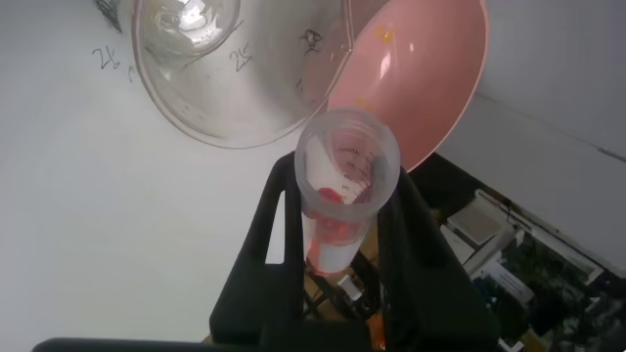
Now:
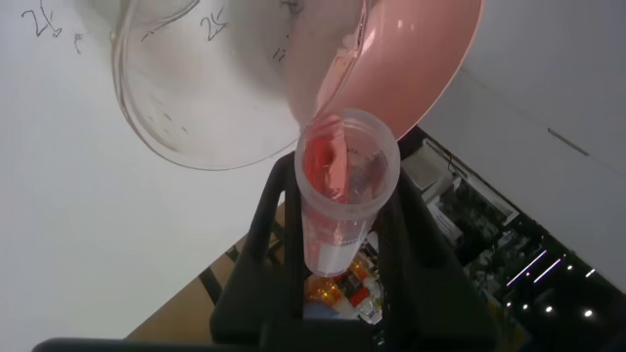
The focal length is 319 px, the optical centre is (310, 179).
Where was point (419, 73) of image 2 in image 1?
[437, 94]
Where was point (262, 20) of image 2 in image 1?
[283, 52]
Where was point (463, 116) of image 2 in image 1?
[503, 149]
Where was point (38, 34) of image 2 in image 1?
[102, 67]
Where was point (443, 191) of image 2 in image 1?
[505, 245]
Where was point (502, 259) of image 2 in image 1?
[591, 327]
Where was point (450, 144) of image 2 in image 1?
[496, 182]
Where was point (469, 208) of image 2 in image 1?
[541, 267]
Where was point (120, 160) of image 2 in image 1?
[161, 180]
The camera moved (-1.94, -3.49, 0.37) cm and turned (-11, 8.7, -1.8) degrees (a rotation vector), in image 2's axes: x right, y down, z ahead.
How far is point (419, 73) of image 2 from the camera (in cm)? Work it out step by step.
Match in image 1: (437, 94)
Lens distortion: small
With the camera's turn undone = (437, 94) rotated by (11, -8.7, 1.8) degrees = (394, 34)
Disparity in y = 34 - 73 = -39 px
Pixels from centre = 34 - 179 = -145 px
Depth = (focal length · move down - pixels from centre · move ahead) / disparity = (319 · (-3.49) - (-145) · 0.37) / (-39) = (-1113.31 - (-53.65)) / (-39) = -1059.66 / (-39) = 27.2 cm
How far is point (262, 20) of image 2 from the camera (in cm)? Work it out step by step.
Match in image 1: (283, 52)
Lens distortion: small
With the camera's turn undone = (283, 52) rotated by (11, -8.7, 1.8) degrees = (233, -32)
Disparity in y = -32 - 20 = -52 px
Pixels from centre = -32 - 179 = -211 px
Depth = (focal length · move down - pixels from centre · move ahead) / disparity = (319 · (-3.49) - (-211) · 0.37) / (-52) = (-1113.31 - (-78.07)) / (-52) = -1035.24 / (-52) = 19.9 cm
